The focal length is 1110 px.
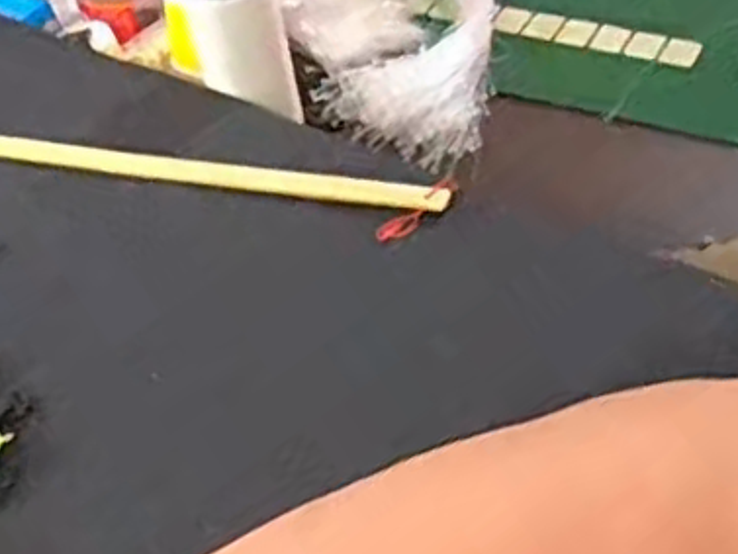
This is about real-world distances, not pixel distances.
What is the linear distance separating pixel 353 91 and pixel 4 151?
285 mm

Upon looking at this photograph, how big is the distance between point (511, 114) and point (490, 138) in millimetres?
29

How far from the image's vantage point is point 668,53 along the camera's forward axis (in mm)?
950

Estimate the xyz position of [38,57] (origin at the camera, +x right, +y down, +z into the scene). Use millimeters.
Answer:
(-252, -167, 844)

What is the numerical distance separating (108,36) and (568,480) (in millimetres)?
738

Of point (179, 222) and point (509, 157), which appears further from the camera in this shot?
point (509, 157)

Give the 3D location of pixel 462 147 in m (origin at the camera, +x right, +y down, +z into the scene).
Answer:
(0.075, -0.103, 0.879)

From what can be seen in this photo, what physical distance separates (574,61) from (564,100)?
0.174 feet

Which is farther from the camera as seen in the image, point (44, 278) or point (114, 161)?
point (114, 161)

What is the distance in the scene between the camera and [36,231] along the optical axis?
67.5 centimetres

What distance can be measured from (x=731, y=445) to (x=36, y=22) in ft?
2.486

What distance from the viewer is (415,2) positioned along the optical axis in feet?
3.383

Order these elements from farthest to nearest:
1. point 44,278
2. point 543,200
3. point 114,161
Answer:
point 543,200 > point 114,161 > point 44,278

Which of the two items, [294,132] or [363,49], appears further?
[363,49]

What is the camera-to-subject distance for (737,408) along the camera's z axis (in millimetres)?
273

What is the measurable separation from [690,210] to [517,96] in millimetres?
169

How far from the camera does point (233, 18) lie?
0.738m

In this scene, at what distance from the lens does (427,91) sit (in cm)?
89.2

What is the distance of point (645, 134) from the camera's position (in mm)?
895

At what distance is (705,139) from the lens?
88.6cm

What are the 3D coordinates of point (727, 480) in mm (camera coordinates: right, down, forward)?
(82, 47, 254)

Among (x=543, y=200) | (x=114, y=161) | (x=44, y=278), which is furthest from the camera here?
(x=543, y=200)

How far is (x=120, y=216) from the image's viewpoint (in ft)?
2.223
